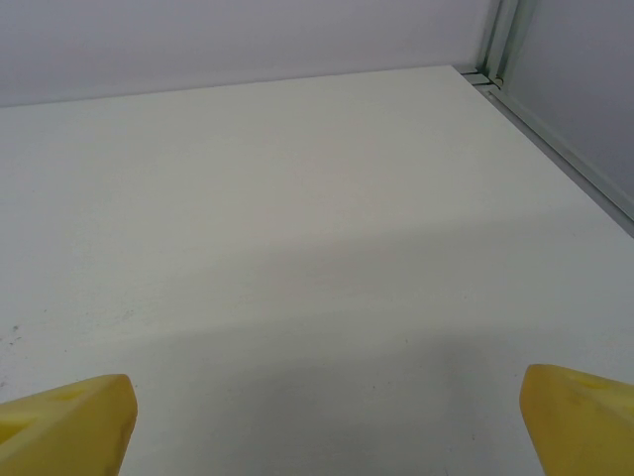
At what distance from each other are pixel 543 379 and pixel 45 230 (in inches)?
10.56

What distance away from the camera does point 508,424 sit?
0.509ft

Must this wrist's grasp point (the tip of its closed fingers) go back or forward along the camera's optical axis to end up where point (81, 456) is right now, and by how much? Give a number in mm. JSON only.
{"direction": "back", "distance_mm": 18}

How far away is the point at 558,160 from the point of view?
0.962ft

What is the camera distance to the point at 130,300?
19.9 centimetres

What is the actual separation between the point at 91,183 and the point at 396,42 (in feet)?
0.987

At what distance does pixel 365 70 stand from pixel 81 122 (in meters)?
0.268

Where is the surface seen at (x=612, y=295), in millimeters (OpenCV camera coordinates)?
(152, 30, 199)

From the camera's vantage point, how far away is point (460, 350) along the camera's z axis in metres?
0.178

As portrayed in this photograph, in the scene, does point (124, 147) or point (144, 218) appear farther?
point (124, 147)

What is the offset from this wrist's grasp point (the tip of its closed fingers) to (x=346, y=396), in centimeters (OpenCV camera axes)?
(1.1, 3.2, 7.1)

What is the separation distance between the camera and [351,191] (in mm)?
259

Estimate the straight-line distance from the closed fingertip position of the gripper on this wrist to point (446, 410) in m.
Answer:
0.091

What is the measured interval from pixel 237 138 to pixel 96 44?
16.7 centimetres

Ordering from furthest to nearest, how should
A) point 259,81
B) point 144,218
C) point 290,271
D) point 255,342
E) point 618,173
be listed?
1. point 259,81
2. point 618,173
3. point 144,218
4. point 290,271
5. point 255,342

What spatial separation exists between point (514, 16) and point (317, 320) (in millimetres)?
368

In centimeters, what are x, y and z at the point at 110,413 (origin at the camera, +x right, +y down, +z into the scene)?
(-4.6, 3.9, 8.5)

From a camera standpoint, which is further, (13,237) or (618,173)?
(618,173)

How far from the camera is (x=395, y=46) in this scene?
1.245 ft

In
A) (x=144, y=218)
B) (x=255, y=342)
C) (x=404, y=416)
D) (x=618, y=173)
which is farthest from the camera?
(x=618, y=173)

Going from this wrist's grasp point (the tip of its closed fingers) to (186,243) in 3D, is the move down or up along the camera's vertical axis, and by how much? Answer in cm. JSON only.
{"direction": "up", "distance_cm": 3.2}

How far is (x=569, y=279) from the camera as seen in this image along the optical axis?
0.206 m

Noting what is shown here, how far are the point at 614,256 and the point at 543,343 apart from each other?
0.083m

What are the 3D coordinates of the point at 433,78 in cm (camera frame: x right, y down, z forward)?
(11.4, -15.8, 38.3)

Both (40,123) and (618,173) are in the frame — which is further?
(40,123)

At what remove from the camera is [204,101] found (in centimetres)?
35.1

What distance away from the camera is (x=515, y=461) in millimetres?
146
